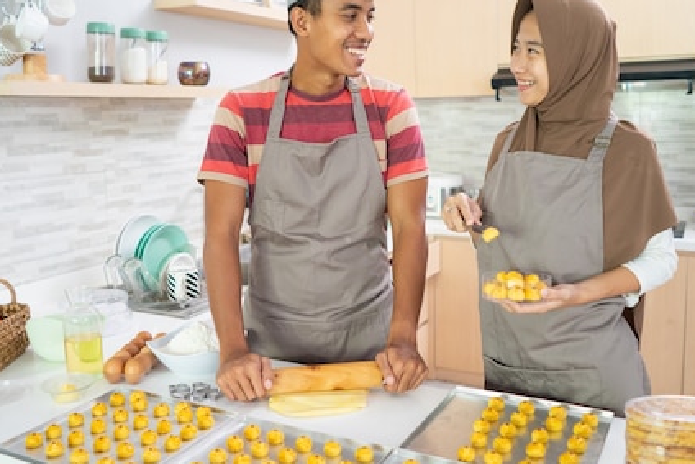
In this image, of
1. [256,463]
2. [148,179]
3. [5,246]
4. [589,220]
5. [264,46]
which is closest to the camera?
[256,463]

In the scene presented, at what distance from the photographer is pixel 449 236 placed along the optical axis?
12.2 feet

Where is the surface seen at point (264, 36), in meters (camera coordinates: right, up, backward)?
(-0.41, 0.96, -3.48)

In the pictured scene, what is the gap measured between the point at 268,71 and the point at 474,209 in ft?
6.73

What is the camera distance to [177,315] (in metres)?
2.31

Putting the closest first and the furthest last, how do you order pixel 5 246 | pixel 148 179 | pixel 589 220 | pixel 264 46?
pixel 589 220 < pixel 5 246 < pixel 148 179 < pixel 264 46

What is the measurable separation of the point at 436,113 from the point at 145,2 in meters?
2.09

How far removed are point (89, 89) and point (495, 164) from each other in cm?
132

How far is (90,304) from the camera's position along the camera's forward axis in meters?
2.06

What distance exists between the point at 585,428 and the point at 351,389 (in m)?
0.47

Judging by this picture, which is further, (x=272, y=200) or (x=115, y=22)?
(x=115, y=22)

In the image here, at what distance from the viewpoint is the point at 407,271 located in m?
1.78

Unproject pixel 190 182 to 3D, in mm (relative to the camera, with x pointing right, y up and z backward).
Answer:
(-669, 210, -3055)

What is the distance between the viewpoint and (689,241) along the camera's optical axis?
3259 millimetres

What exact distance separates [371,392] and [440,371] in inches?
96.2

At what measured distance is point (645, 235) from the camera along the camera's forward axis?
1629mm

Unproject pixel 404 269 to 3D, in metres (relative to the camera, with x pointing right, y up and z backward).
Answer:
(0.14, -0.09, -1.78)

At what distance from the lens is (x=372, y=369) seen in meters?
1.54

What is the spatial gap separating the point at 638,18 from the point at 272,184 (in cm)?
247

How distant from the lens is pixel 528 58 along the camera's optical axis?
1703mm

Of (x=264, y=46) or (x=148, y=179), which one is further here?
(x=264, y=46)

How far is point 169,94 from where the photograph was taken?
2.62 m
